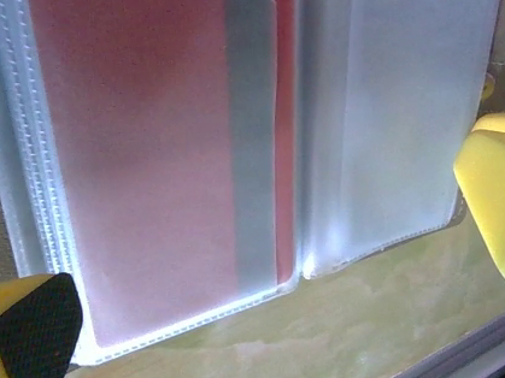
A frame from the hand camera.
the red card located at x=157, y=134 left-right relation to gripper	left
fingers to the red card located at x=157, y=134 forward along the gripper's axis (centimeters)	2.0
